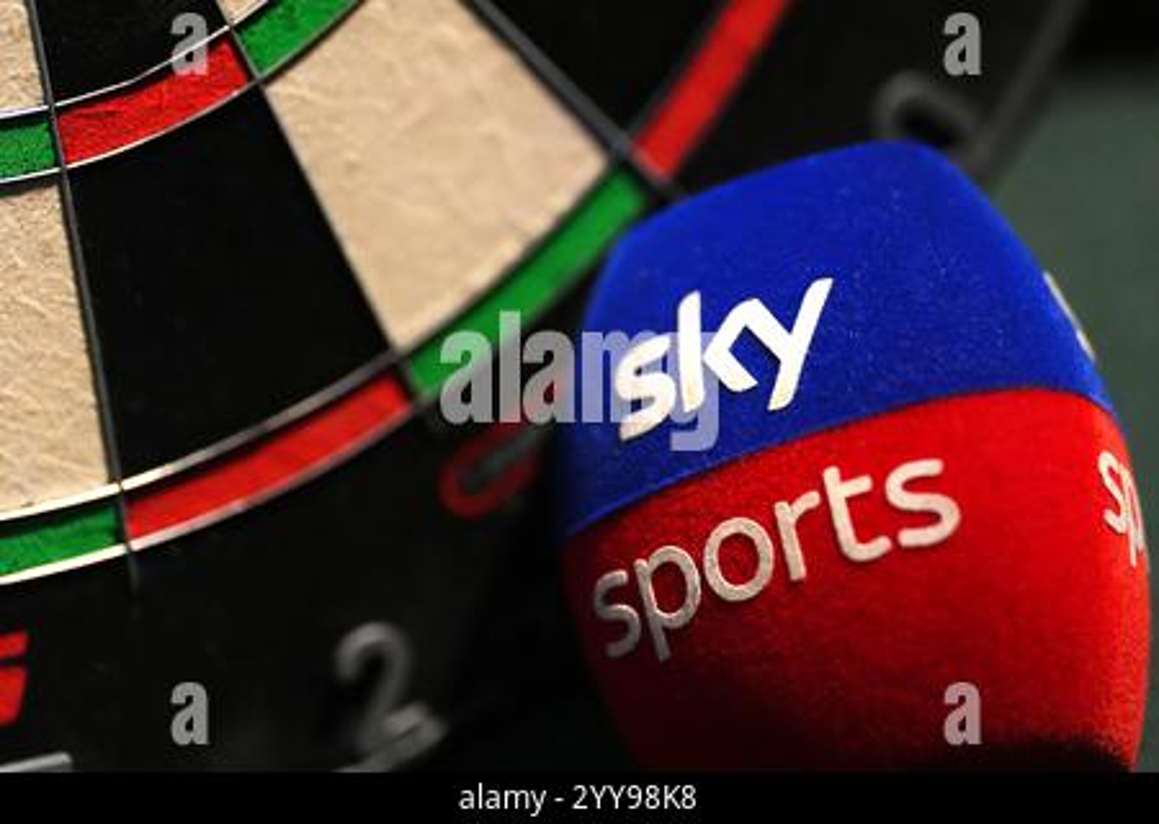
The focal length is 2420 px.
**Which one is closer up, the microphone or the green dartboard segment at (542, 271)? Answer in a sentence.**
The microphone is the nearer one.

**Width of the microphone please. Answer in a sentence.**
I'd say 8.5 cm.

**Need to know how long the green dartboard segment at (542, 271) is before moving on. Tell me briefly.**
5.2 cm end to end.

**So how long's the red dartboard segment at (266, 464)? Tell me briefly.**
Probably 5.0 cm.

